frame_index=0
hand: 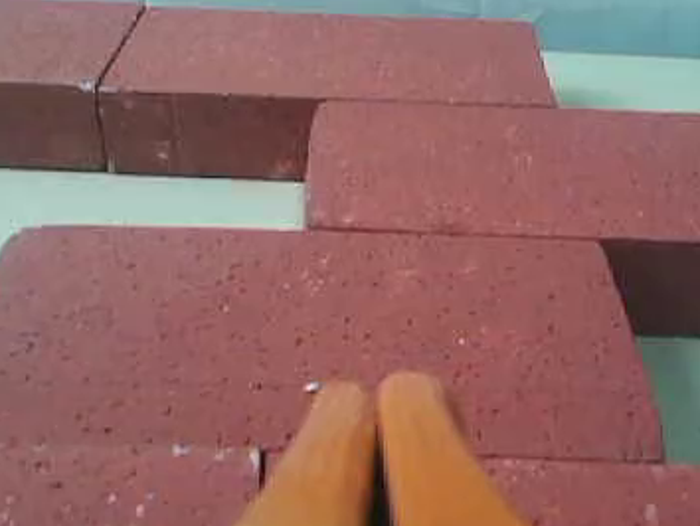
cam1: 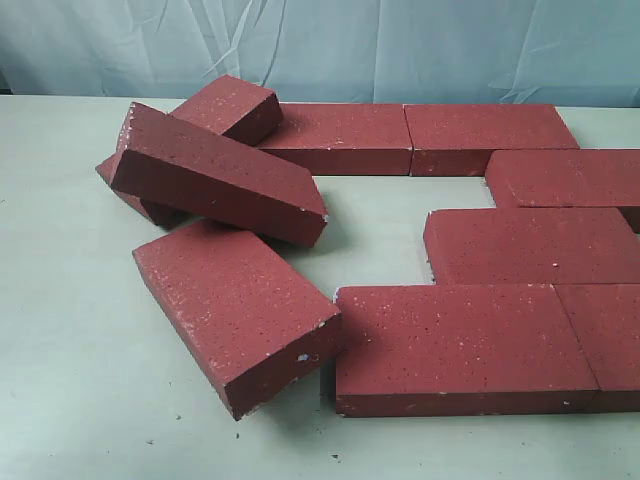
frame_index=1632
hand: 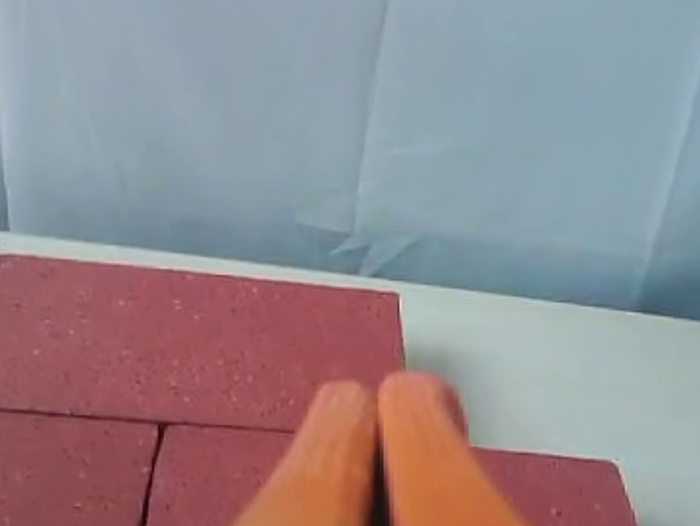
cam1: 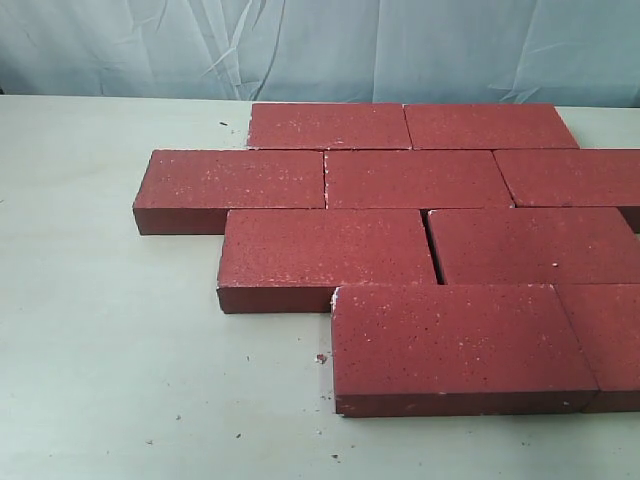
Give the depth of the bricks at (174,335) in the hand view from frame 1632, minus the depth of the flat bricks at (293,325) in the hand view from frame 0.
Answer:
19.3 centimeters
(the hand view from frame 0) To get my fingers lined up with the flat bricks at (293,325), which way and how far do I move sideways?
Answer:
left: 3.1 centimeters
